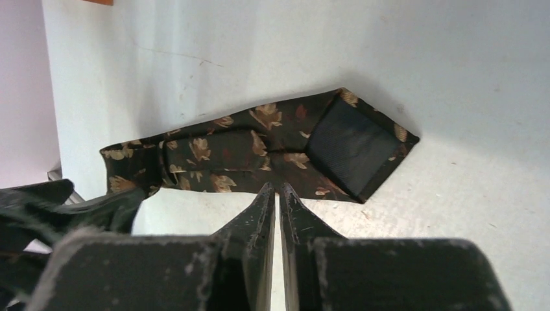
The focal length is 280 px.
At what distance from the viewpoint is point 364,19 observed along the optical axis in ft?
0.56

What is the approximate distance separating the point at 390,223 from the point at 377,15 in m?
0.13

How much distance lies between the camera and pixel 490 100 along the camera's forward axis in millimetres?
143

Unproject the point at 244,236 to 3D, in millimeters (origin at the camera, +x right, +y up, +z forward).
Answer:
(-9, -23, 80)

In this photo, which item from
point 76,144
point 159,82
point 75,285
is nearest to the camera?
point 75,285

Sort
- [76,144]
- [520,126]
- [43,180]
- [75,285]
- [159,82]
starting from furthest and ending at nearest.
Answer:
1. [43,180]
2. [76,144]
3. [159,82]
4. [520,126]
5. [75,285]

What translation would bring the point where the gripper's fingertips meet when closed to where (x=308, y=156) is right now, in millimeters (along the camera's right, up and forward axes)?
(23, 17, 55)

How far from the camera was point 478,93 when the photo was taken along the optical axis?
0.15 m

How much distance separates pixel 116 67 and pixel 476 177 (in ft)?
1.26

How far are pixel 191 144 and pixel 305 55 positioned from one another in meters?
0.14

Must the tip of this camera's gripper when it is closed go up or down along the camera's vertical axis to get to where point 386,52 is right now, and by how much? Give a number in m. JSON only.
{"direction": "up", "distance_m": 0.080}

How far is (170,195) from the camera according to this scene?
338 millimetres

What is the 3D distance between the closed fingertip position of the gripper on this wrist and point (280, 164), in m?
0.07

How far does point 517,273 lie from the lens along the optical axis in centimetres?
15.3

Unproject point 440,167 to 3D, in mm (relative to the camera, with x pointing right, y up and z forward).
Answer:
(96, -7, 164)

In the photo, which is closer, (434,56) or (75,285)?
(75,285)

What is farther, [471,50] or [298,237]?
[471,50]

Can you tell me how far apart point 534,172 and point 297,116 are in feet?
0.45

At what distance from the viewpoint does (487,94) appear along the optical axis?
14.4 cm

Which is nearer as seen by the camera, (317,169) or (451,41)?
(451,41)

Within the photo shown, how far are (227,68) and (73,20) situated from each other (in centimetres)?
29.9

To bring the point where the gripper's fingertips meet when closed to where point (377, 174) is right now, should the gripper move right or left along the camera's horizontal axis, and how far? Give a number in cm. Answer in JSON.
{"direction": "right", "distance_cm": 6.6}

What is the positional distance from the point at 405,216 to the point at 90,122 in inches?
17.56

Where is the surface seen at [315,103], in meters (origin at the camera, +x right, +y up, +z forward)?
(0.026, 0.035, 0.189)

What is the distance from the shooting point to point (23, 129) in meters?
0.53

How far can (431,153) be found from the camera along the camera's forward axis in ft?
0.54

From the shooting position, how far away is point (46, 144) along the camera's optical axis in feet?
1.87
